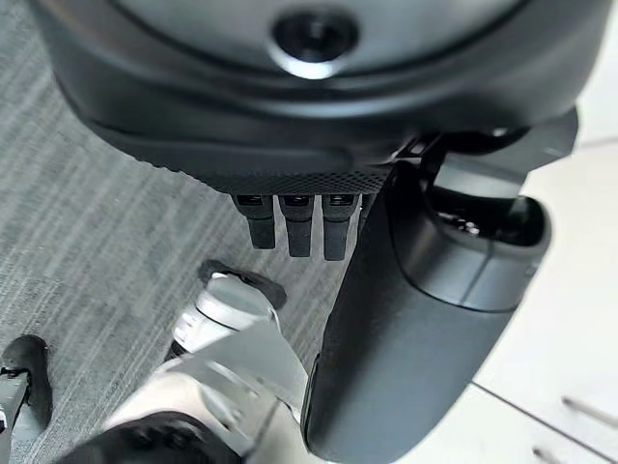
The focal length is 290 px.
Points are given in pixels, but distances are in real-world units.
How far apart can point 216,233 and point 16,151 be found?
36.2 cm

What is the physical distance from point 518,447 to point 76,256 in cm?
74.9

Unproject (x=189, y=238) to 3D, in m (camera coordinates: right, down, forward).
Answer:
(-0.285, -0.014, 0.624)

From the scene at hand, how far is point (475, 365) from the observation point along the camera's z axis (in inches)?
2.43

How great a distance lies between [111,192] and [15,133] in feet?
0.560

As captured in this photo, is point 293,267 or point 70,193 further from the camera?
point 293,267

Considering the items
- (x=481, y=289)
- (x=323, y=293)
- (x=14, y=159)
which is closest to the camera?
(x=481, y=289)

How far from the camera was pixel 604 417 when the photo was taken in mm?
263

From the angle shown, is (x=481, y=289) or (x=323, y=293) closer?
(x=481, y=289)

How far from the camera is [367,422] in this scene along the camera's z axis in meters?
0.072

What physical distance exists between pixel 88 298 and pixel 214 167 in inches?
26.98

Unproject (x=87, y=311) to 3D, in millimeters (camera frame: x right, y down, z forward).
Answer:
(-468, 132, 580)

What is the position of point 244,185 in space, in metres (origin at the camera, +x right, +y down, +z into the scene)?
(-0.028, -0.022, 0.106)

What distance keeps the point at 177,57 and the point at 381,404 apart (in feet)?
0.255

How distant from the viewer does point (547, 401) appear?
307 millimetres

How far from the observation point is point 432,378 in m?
0.063

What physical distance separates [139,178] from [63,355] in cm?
38.1

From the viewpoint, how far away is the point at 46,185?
1.730ft

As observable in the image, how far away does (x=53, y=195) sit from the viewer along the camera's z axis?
534 millimetres

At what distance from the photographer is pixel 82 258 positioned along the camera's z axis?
0.565 m

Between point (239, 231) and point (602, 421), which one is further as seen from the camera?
point (239, 231)

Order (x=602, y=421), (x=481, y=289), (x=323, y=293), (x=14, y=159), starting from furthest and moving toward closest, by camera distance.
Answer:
(x=323, y=293) > (x=14, y=159) > (x=602, y=421) > (x=481, y=289)

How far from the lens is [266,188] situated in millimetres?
112
